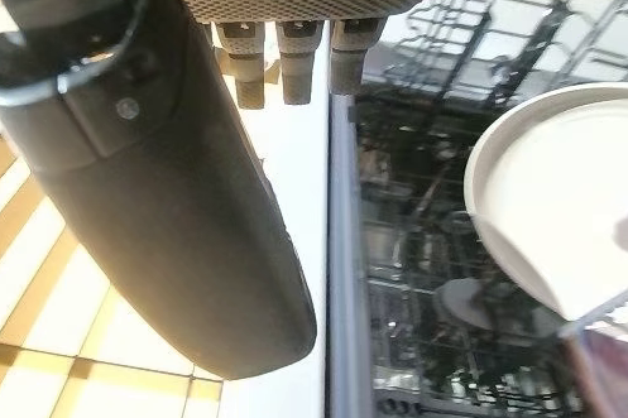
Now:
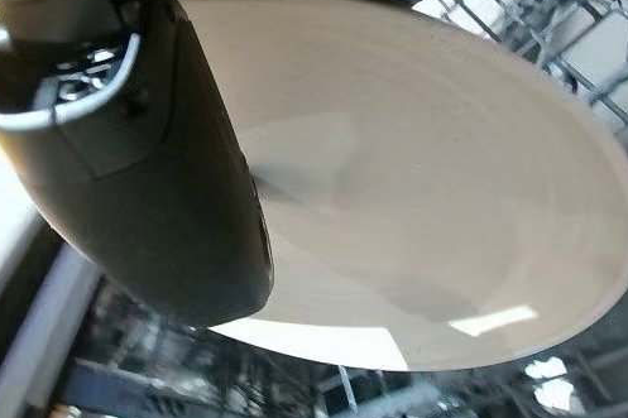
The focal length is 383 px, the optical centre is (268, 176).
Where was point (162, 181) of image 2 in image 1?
on the gripper
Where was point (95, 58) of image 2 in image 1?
moved
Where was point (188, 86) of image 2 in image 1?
on the gripper
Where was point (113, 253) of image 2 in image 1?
on the gripper
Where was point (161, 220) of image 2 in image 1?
on the gripper
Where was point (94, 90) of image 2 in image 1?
moved
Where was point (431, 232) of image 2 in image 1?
out of view
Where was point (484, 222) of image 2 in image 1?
out of view
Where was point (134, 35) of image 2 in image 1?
moved
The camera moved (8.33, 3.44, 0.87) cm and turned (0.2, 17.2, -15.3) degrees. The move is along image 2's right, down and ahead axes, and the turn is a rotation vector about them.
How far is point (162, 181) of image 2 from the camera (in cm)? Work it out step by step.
In image 1: it moves with the camera, so can't triangulate
Depth by eye ≈ 6.3 cm
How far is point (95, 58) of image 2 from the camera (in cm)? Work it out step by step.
In image 1: it moved, so can't triangulate
Depth by eye ≈ 5.4 cm
